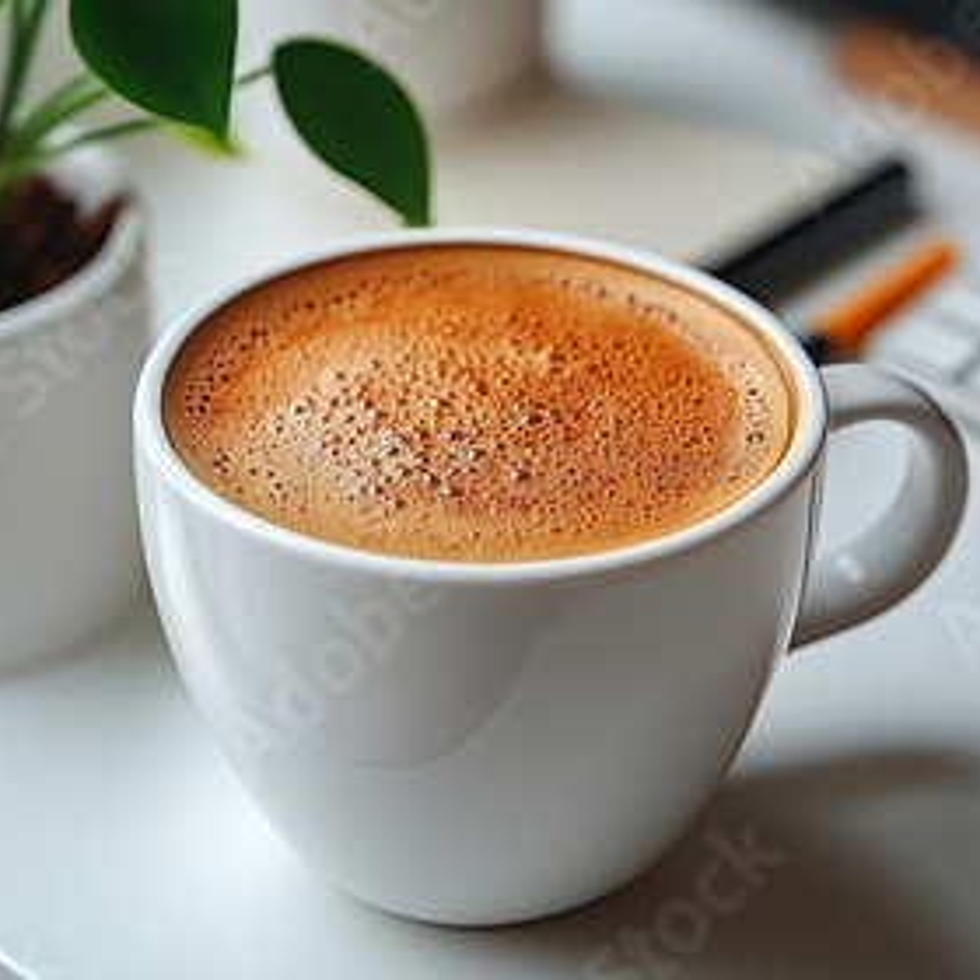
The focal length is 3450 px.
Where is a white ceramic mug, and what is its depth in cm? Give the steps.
Location: (519, 656)
Opposite edges: (211, 726), (953, 530)
Span in the image = sqrt((953 - 211)**2 + (726 - 530)**2) = 767 px
Real span ~ 10.3 cm
Distance from the camera = focal length * real span / span in the image = 3450 * 10.3 / 767 = 46.3 cm
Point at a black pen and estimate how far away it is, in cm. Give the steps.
Location: (824, 232)
Opposite edges: (733, 285), (908, 176)
Span in the image = sqrt((908 - 733)**2 + (285 - 176)**2) = 206 px
Real span ~ 3.8 cm
Distance from the camera = focal length * real span / span in the image = 3450 * 3.8 / 206 = 63.6 cm
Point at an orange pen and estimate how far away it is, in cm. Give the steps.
Location: (876, 299)
Opposite edges: (810, 351), (950, 243)
Span in the image = sqrt((950 - 810)**2 + (351 - 243)**2) = 177 px
Real span ~ 3.2 cm
Distance from the camera = focal length * real span / span in the image = 3450 * 3.2 / 177 = 62.4 cm
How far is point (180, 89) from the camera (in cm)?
47.9
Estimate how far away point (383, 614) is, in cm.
44.9
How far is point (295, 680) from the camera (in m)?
0.460
